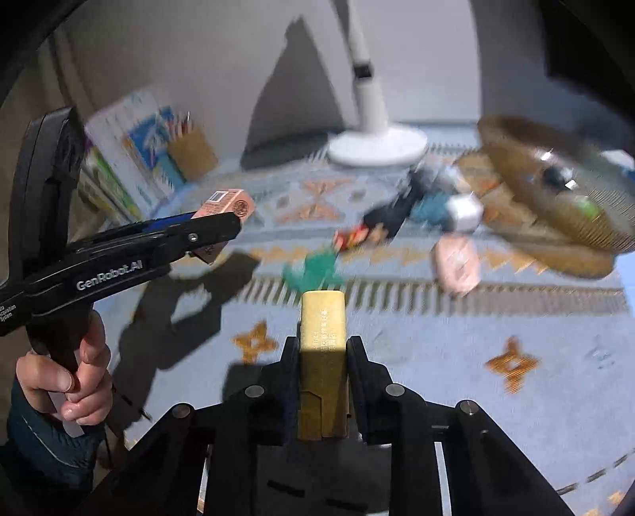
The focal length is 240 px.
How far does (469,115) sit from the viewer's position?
309 mm

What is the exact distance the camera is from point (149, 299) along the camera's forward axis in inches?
10.66

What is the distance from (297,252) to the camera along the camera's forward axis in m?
0.24

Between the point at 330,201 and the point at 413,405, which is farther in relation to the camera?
the point at 330,201

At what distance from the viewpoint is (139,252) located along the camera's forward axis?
8.1 cm

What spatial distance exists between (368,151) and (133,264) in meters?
0.33

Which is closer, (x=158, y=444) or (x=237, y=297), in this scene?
(x=158, y=444)

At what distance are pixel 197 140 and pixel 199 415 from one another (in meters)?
0.57

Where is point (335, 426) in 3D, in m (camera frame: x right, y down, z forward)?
(0.007, 0.067, 0.098)

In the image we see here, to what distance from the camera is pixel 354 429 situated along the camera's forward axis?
132 mm

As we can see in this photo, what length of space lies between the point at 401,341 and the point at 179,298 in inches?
9.46

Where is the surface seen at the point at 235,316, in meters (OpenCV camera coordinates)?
(-0.078, 0.033, 0.213)

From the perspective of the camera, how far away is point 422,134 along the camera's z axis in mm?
312

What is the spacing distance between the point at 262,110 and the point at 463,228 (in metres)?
0.45

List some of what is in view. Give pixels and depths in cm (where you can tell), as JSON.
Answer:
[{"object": "woven basket", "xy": [556, 198]}, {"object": "tan box", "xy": [322, 349], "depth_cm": 11.2}]

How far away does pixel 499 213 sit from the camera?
203 millimetres

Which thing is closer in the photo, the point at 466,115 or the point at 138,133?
the point at 466,115

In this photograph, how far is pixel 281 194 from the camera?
326mm
